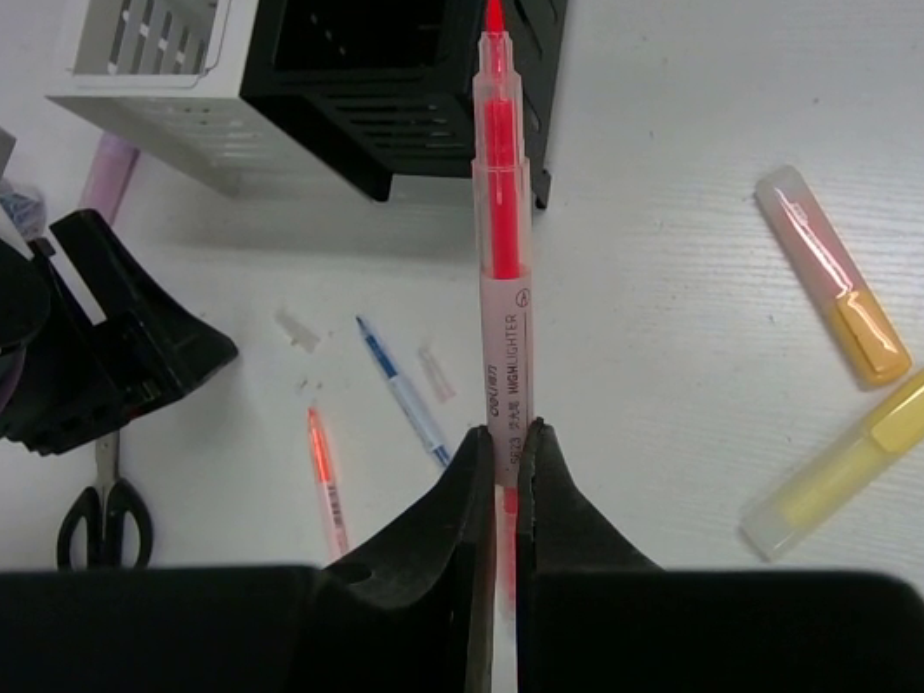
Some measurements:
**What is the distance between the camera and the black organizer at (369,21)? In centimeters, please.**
35.1 centimeters

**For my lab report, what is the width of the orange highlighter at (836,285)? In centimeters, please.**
2.5 centimeters

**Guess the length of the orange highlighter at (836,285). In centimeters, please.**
11.8 centimeters

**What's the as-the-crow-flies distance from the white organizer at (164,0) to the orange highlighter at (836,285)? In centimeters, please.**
37.8 centimeters

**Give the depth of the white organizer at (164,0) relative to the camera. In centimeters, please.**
35.9 centimeters

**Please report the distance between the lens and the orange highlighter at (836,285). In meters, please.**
0.334 meters

